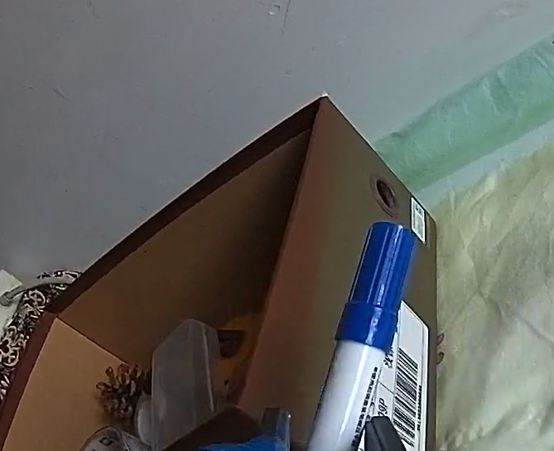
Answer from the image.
Find the distance between pixel 435,420 and the camera. I need it in millimeters. Leave out the unit. Answer: 272
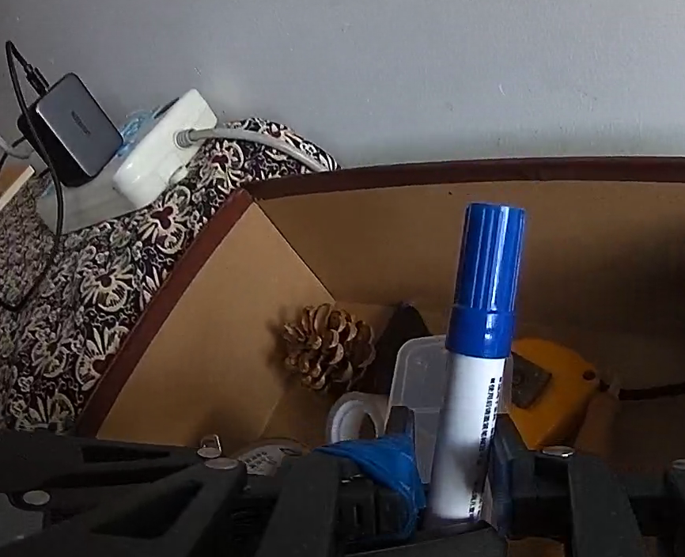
Find the distance between pixel 99,424 and the camera. I need it in millimeters. Leave out the unit. Answer: 276
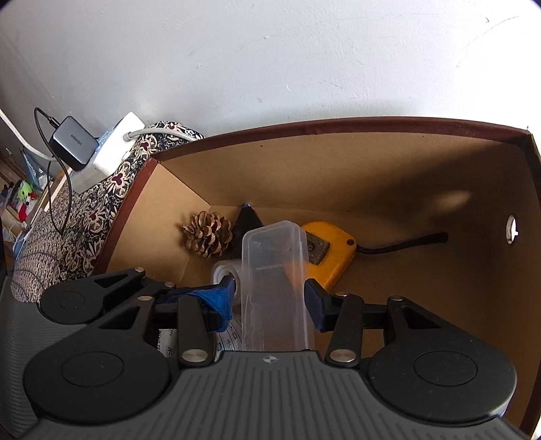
Find the distance between pixel 419,271 and the camera. I need it in millimeters. Leave out the unit. Answer: 174
